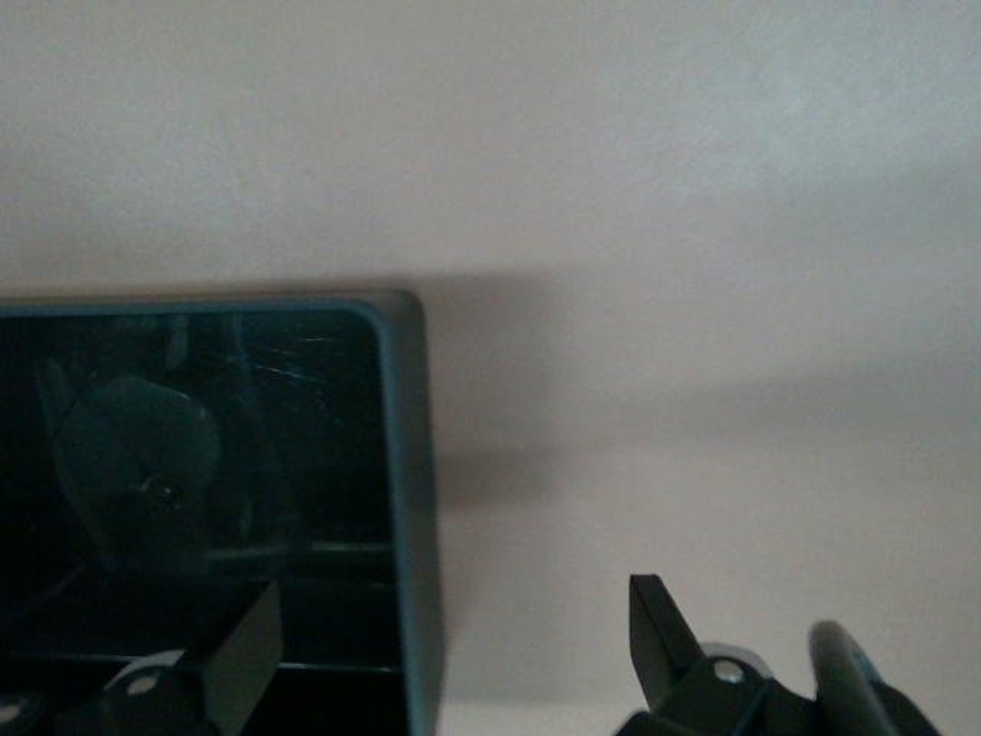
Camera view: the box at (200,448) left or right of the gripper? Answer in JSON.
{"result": "left"}
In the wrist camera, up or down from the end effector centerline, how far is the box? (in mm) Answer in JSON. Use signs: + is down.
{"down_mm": -3}
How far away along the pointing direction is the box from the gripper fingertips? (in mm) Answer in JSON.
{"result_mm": 142}
